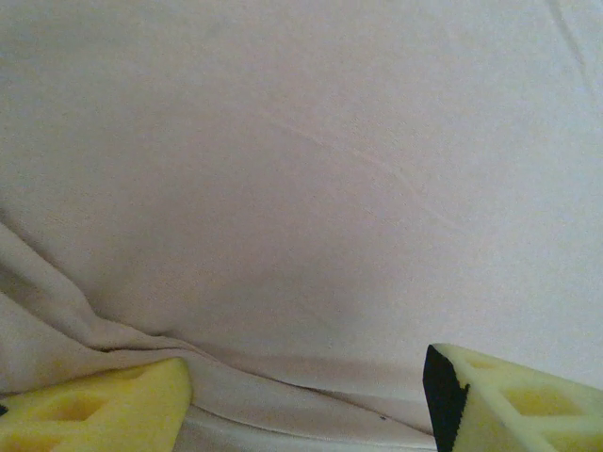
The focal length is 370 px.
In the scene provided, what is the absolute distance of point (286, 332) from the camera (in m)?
0.100

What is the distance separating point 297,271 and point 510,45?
0.089 m

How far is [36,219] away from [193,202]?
3.2 cm

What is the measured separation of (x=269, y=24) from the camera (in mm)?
82

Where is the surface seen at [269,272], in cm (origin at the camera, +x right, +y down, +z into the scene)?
(-0.7, 1.2, 9.5)

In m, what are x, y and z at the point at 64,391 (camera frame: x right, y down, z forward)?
(-0.042, 0.030, 0.067)

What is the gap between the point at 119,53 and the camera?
0.074 m

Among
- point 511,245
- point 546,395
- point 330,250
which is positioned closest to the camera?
point 546,395

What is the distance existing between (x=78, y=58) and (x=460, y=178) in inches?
3.94

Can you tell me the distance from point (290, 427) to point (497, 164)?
0.100m

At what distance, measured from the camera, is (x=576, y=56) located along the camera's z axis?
0.375 ft

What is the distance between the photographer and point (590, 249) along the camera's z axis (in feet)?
0.447

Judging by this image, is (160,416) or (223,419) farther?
(223,419)

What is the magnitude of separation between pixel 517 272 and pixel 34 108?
0.143m

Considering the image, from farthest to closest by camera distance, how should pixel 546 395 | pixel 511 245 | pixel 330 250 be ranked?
pixel 511 245, pixel 330 250, pixel 546 395

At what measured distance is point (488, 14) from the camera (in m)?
0.101

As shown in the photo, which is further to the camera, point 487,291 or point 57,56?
point 487,291

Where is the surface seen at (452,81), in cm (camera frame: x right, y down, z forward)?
(4.3, -4.0, 10.1)

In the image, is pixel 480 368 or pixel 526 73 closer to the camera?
pixel 480 368

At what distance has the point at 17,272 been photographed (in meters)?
0.075

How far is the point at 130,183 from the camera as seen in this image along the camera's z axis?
8.0cm

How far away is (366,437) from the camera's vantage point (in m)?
0.118

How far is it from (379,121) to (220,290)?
59 millimetres
